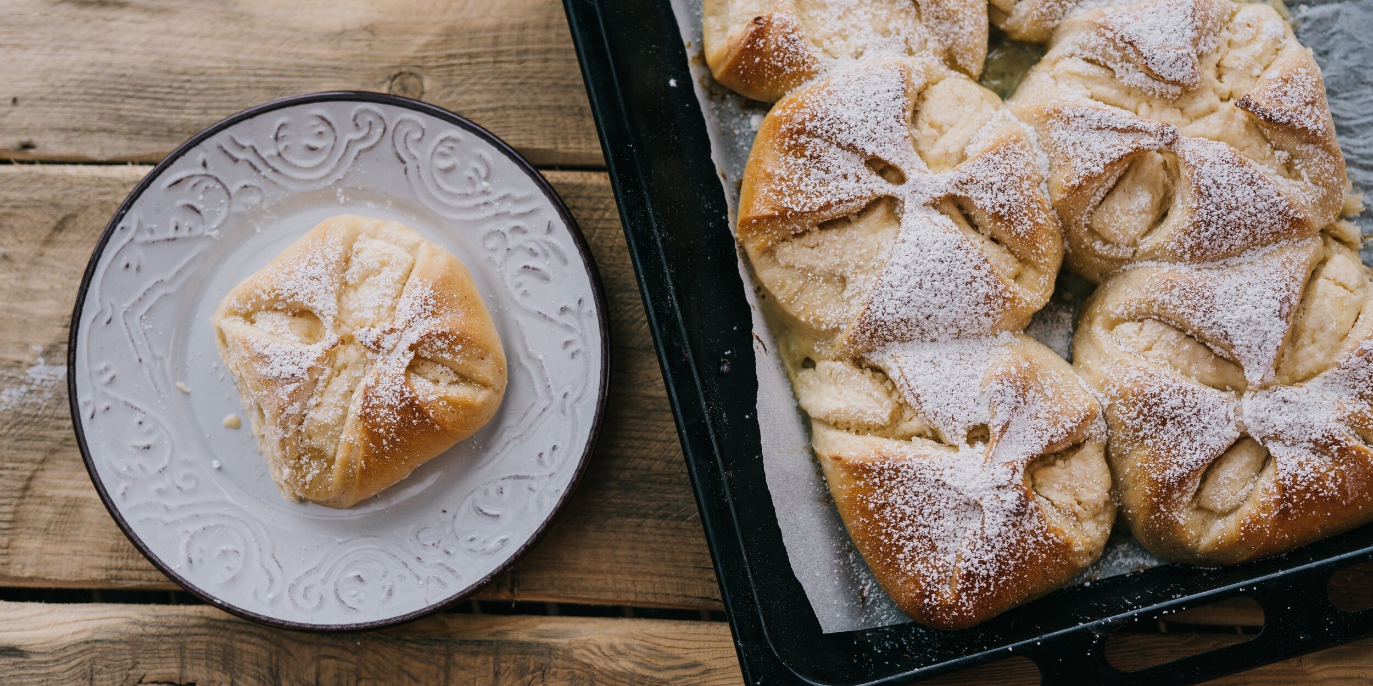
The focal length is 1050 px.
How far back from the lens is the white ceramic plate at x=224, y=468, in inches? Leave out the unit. 16.2
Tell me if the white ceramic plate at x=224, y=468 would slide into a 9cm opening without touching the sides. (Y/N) N
